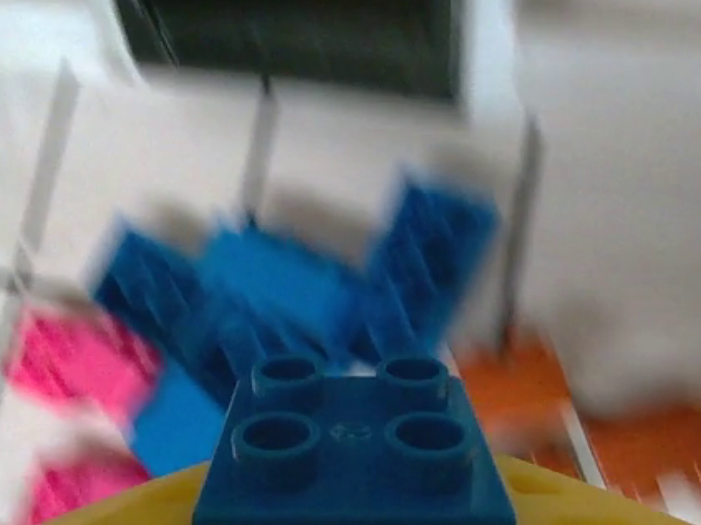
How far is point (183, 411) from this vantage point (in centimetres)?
20.9

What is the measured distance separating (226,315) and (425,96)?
95 millimetres

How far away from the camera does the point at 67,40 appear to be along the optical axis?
0.774 ft

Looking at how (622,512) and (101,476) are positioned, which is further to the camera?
(101,476)

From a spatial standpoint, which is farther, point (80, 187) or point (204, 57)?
point (80, 187)

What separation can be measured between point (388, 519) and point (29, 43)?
24.6cm

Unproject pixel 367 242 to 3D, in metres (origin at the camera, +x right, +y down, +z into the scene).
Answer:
(0.006, -0.007, 0.232)

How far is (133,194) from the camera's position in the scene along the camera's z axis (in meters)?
0.26

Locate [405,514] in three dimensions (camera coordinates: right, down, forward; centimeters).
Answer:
(0.5, 2.5, 6.5)

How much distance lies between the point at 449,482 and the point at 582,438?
146 mm

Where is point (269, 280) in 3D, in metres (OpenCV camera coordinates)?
(-0.026, 0.006, 0.207)

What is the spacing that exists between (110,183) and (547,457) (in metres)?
0.20

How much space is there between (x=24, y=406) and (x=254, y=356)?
12.2 cm

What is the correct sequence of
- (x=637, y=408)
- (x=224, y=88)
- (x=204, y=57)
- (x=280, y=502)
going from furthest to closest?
(x=224, y=88) → (x=204, y=57) → (x=637, y=408) → (x=280, y=502)

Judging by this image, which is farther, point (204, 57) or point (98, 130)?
point (98, 130)

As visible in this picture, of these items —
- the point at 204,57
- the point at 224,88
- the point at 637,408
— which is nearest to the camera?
the point at 637,408

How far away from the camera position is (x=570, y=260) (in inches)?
8.31

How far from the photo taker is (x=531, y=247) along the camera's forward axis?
21.5 cm

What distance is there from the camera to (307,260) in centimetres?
20.6

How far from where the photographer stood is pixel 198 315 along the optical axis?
22.1 cm

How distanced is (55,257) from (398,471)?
9.47 inches

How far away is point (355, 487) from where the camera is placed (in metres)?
0.07

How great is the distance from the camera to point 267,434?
2.98 inches
